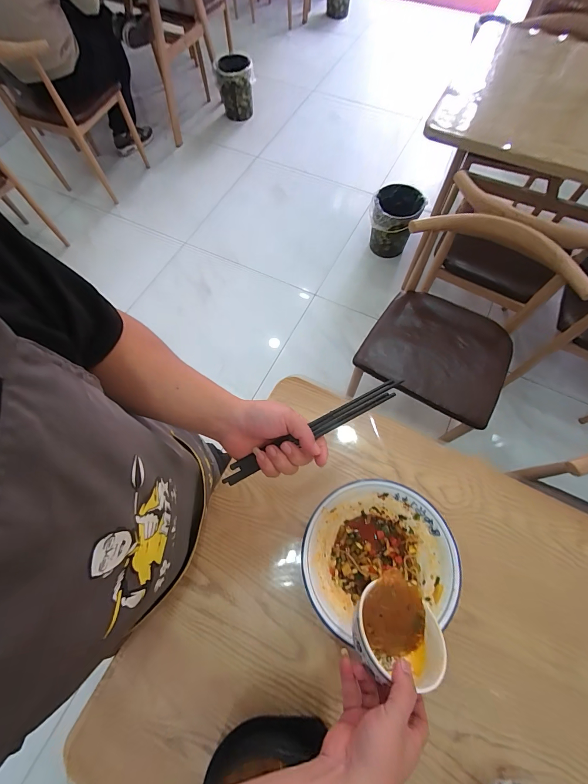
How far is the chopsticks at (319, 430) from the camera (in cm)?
42.0
